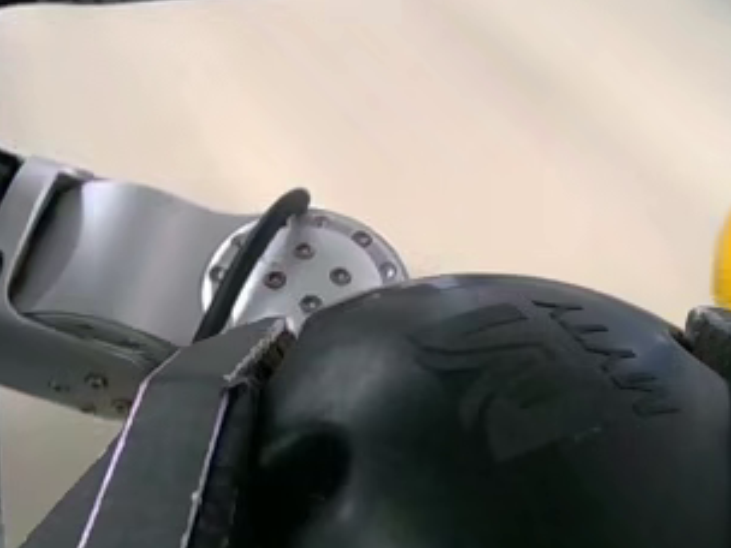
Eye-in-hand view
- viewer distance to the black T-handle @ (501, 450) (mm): 69
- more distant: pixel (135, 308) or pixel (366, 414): pixel (135, 308)
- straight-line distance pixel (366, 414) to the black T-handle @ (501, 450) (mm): 11
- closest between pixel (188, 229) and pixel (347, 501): pixel (347, 501)
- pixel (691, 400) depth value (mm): 73
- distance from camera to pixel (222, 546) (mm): 67
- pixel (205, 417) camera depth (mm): 74
